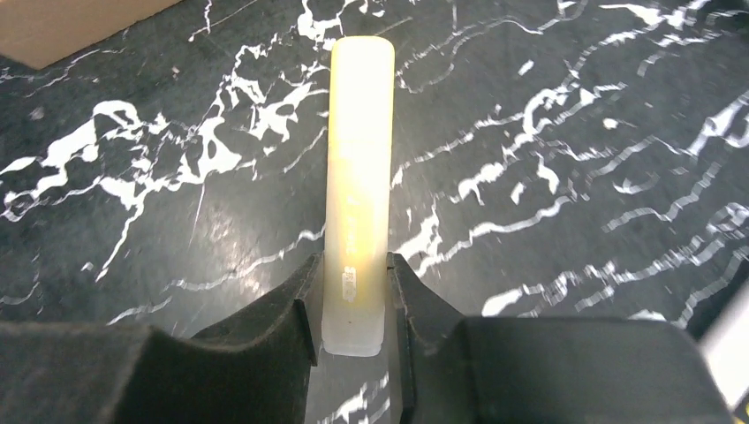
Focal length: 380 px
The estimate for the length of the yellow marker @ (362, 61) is 11.6 cm.
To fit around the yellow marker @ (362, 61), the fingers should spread 2.2 cm.
